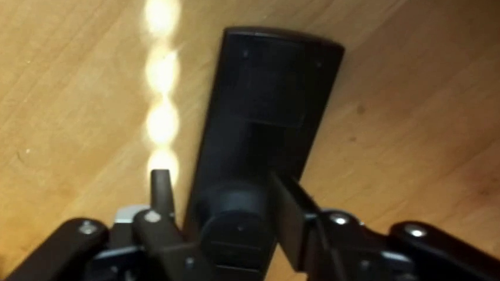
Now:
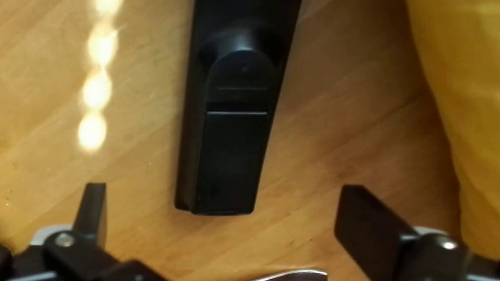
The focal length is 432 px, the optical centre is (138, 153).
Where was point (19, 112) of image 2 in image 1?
[80, 156]
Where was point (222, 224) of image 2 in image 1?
hidden
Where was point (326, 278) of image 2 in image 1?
out of view
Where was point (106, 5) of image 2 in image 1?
[160, 24]
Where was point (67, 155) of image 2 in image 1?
[137, 199]
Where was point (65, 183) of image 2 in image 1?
hidden
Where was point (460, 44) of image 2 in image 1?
out of view
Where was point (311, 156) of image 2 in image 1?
[439, 170]
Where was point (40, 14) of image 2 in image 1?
[89, 46]
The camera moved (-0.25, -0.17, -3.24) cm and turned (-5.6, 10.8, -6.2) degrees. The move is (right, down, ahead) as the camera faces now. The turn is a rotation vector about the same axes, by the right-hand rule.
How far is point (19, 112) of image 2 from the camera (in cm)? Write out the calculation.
Match in image 1: (80, 156)
Lens distortion: small
With the camera's turn undone = (80, 156) rotated by (5.6, -10.8, 6.2) degrees = (-4, 102)
Shift in x = -4 - 19 = -23 px
Pixels from centre = -4 - 138 = -142 px
Depth = (focal length × move right - pixels from centre × move ahead) / shift = (432 × (-0.25) - (-142) × (-3.24)) / (-23) = (-108 - 460.08) / (-23) = -568.08 / (-23) = 24.7 cm
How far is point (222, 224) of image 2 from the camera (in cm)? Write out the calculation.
Match in image 1: hidden, so can't triangulate
Estimated depth ≈ 30.3 cm
